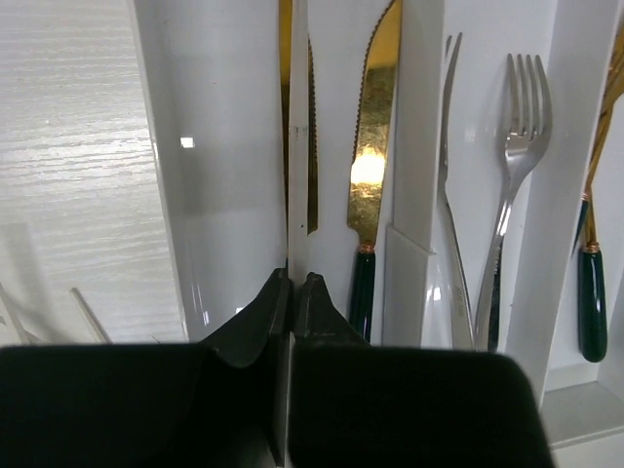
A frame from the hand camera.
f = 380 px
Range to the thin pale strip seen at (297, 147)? Roughly 169 millimetres from the viewpoint.
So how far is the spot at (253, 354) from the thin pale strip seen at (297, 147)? I get 114 millimetres.
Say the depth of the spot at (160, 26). Close to 145 millimetres.
